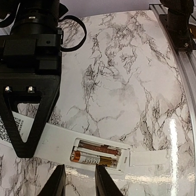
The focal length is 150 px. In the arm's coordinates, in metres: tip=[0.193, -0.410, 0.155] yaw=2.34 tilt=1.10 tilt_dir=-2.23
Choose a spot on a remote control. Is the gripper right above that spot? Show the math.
Remote control: at (56, 140)
Going straight down, the gripper lands at: (106, 182)
Error right in the image ≈ -0.027 m
Error up in the image ≈ 0.033 m
Image right, in the arm's axes = (cos(yaw), sin(yaw)) = (cos(2.34), sin(2.34)) = (-0.696, 0.718)
Image up, in the arm's axes = (-sin(yaw), cos(yaw)) = (-0.718, -0.696)
Move = error right × image right + error up × image up = -0.027 × (-0.696, 0.718) + 0.033 × (-0.718, -0.696) = (-0.005, -0.042) m
Target = tip + move = (0.193, -0.410) + (-0.005, -0.042) = (0.188, -0.452) m
Distance to move = √((-0.005)² + (-0.042)²) = 0.042 m
Lined up (within 0.02 m)? 0.042 ≥ 0.02, so no
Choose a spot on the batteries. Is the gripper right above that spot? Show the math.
Batteries: at (94, 158)
Going straight down, the gripper lands at: (106, 182)
Error right in the image ≈ 0.003 m
Error up in the image ≈ 0.018 m
Image right, in the arm's axes = (cos(yaw), sin(yaw)) = (cos(2.34), sin(2.34)) = (-0.696, 0.718)
Image up, in the arm's axes = (-sin(yaw), cos(yaw)) = (-0.718, -0.696)
Move = error right × image right + error up × image up = 0.003 × (-0.696, 0.718) + 0.018 × (-0.718, -0.696) = (-0.015, -0.010) m
Target = tip + move = (0.193, -0.410) + (-0.015, -0.010) = (0.178, -0.420) m
Distance to move = √((-0.015)² + (-0.010)²) = 0.018 m
Lined up (within 0.02 m)? 0.018 < 0.02, so yes
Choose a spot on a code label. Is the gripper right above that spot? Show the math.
Code label: at (2, 129)
Going straight down, the gripper lands at: (106, 182)
Error right in the image ≈ -0.073 m
Error up in the image ≈ 0.036 m
Image right, in the arm's axes = (cos(yaw), sin(yaw)) = (cos(2.34), sin(2.34)) = (-0.696, 0.718)
Image up, in the arm's axes = (-sin(yaw), cos(yaw)) = (-0.718, -0.696)
Move = error right × image right + error up × image up = -0.073 × (-0.696, 0.718) + 0.036 × (-0.718, -0.696) = (0.025, -0.077) m
Target = tip + move = (0.193, -0.410) + (0.025, -0.077) = (0.218, -0.487) m
Distance to move = √(0.025² + (-0.077)²) = 0.081 m
Lined up (within 0.02 m)? 0.081 ≥ 0.02, so no
